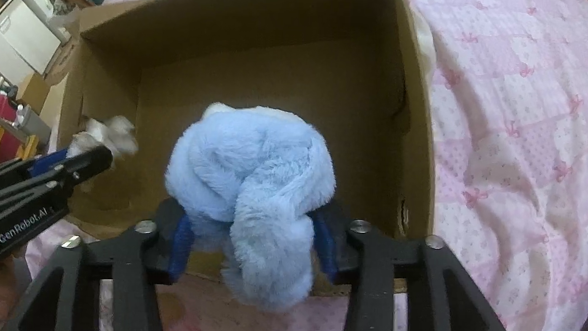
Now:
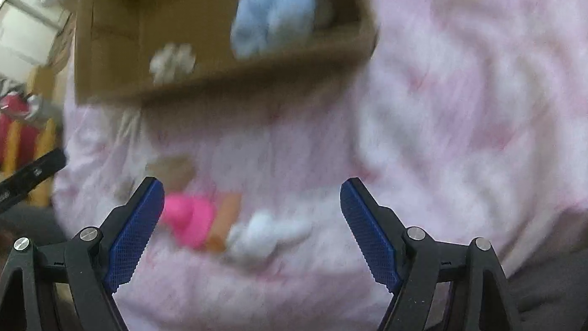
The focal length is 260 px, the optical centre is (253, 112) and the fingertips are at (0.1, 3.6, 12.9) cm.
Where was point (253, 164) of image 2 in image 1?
[245, 327]
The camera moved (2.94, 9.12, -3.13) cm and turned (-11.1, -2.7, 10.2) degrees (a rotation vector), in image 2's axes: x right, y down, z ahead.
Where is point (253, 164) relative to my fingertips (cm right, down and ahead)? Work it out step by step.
Match in image 1: (245, 327)
Lens distortion: too large to triangulate
Depth ≈ 21.4 cm
Right of the camera = (x − centre x) × depth / focal length = (253 − 253) × 21.4 / 260 = 0.0 cm
Down from the camera = (y − centre y) × depth / focal length = (164 − 112) × 21.4 / 260 = 4.3 cm
From the fingertips = (right, down, depth) − fingertips = (0.0, 4.3, 21.4) − (0.1, 3.6, 12.9) = (-0.1, 0.7, 8.5) cm
Between the fingers? no
